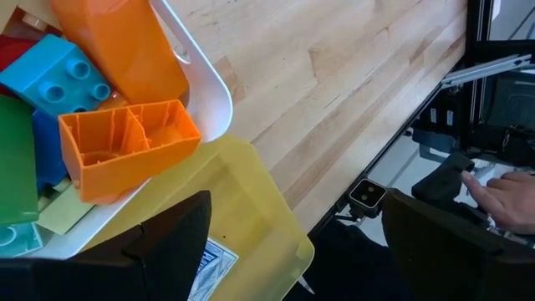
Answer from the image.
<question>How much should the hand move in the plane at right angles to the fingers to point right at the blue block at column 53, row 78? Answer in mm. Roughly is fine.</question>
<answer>Adjust 110 mm to the left and 46 mm up.</answer>
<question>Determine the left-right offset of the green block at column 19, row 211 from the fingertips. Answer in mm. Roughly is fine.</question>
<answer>From here, 128 mm to the left.</answer>
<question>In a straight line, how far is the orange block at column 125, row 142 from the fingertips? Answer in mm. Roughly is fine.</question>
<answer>Estimated at 108 mm.</answer>
